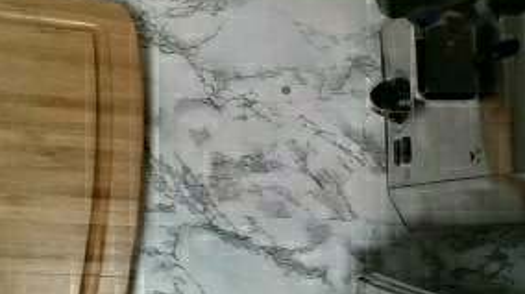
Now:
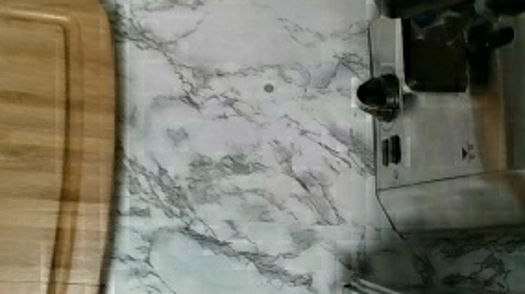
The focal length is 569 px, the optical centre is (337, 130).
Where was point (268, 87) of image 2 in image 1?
[285, 89]
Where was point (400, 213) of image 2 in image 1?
[410, 210]
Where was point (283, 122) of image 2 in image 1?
[299, 123]
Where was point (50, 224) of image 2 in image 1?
[84, 220]
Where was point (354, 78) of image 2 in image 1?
[366, 80]
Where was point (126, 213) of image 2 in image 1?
[153, 209]
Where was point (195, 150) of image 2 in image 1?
[216, 150]
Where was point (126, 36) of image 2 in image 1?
[151, 41]
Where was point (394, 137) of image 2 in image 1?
[405, 138]
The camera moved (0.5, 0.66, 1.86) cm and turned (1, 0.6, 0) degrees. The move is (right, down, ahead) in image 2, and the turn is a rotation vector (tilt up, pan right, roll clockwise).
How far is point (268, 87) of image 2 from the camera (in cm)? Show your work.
In image 1: (285, 89)
Lens distortion: small
Corrected for the turn = (285, 89) rotated by (-1, -0.6, 0) degrees = (279, 99)
Shift in y = 99 - 87 = 12 px
Pixels from centre = 99 - 130 = -31 px
Depth = (focal length * move down - pixels from centre * move ahead) / shift = (569 * 0.66 - (-31) * 1.86) / 12 = (375.54 - (-57.66)) / 12 = 433.2 / 12 = 36.1 cm
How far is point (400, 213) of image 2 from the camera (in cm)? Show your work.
In image 1: (410, 210)
Lens distortion: small
Corrected for the turn = (410, 210) rotated by (-1, -0.6, 0) degrees = (404, 220)
Shift in y = 220 - 213 = 7 px, too small to triangulate
Depth by eye: about 32.8 cm
